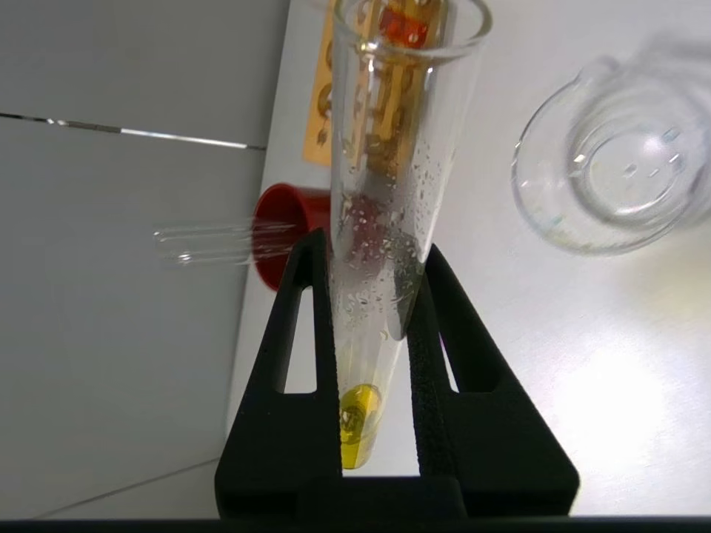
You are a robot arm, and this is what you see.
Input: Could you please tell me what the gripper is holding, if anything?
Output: A clear tube-shaped vessel
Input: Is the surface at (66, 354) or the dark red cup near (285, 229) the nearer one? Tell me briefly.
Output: The dark red cup near (285, 229), by the look of it.
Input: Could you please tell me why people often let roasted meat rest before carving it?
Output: Resting helps the meat hold on to its juices when it is cut.
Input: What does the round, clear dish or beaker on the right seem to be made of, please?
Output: Clear glass or plastic
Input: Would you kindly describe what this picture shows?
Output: A black gripper holds a clear, droplet-speckled tube with some yellow at its bottom above a white surface, with a red cup, an orange-brown wooden rack and a clear round vessel nearby.
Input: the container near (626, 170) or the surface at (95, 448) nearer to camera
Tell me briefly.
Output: Closer: the container near (626, 170)
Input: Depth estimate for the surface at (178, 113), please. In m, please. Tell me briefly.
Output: 0.456 m.
